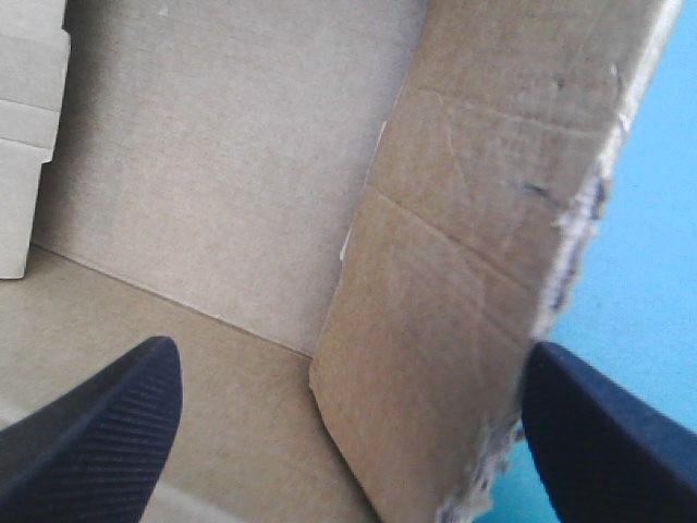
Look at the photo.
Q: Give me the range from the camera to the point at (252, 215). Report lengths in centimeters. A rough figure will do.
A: Roughly 26 cm.
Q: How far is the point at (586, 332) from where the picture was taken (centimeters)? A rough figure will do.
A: Looks like 24 cm.
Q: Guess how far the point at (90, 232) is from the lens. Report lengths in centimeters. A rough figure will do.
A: Its depth is about 27 cm.
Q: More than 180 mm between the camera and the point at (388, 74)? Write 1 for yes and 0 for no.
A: 1
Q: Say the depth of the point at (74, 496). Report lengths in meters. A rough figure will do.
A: Close to 0.08 m.
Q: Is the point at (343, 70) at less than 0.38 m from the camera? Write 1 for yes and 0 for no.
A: 1
